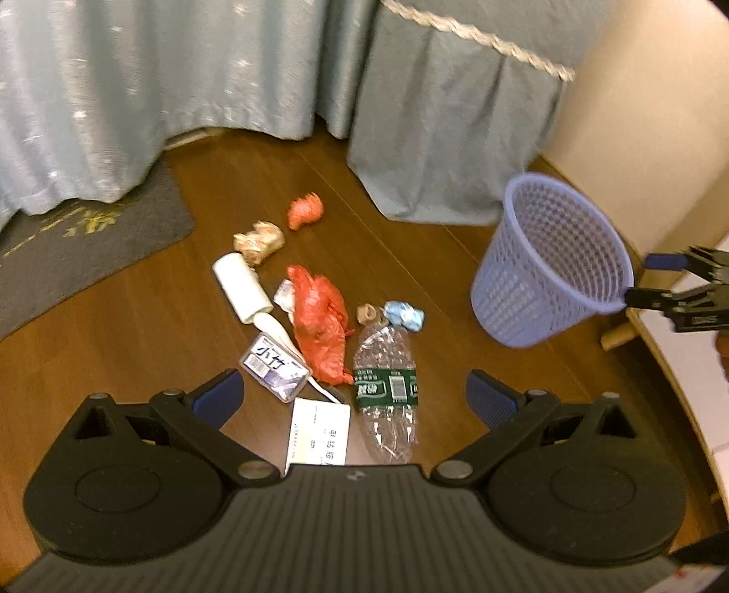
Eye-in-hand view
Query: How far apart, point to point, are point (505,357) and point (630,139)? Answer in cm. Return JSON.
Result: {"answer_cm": 59.0}
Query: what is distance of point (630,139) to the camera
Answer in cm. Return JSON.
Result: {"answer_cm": 53.4}
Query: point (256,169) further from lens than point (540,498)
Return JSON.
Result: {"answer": true}
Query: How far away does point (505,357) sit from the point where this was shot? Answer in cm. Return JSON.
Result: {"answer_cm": 51.9}
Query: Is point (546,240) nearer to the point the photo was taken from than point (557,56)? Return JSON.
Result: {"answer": false}
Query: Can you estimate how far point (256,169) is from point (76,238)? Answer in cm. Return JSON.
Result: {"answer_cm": 40.4}
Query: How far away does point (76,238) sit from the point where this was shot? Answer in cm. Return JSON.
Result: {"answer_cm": 48.2}
